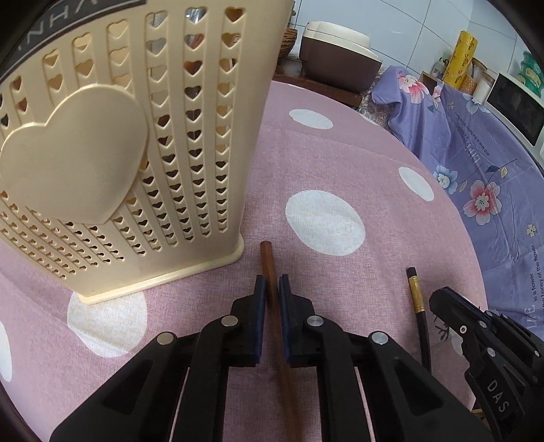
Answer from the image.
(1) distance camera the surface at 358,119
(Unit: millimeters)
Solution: 332 millimeters
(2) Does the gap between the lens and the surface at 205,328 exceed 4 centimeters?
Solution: Yes
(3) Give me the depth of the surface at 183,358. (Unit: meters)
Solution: 0.065 meters
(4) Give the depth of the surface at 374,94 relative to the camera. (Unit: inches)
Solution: 17.8 inches
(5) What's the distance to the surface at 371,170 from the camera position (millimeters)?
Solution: 232 millimeters
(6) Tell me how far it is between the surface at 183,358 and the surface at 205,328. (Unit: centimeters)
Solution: 1.6 centimeters
